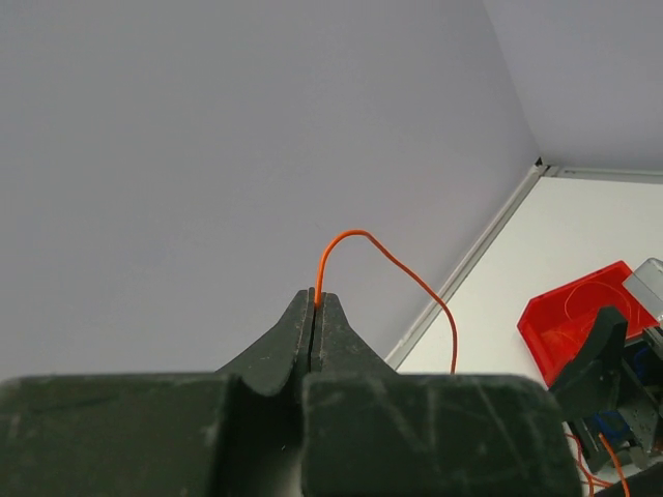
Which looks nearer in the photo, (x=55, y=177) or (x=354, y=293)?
(x=55, y=177)

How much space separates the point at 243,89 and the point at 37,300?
0.38 m

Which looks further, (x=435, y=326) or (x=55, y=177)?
(x=435, y=326)

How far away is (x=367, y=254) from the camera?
0.76 metres

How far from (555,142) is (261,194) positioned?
27.77 inches

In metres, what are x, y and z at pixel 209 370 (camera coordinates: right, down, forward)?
(-0.197, 0.182, 0.637)

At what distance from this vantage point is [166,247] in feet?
1.82

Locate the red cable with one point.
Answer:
(352, 233)

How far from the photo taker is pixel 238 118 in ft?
1.87

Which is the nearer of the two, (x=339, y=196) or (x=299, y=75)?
(x=299, y=75)

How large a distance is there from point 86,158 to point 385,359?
2.080 ft

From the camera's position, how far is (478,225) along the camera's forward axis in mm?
917

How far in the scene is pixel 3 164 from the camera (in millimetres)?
441

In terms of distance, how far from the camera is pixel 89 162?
1.586 feet

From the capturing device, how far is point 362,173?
0.71 meters

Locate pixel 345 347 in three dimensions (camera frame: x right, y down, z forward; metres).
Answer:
(0.002, 0.021, 0.092)

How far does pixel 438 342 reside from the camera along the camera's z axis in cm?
79.1

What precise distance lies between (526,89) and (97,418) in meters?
1.01
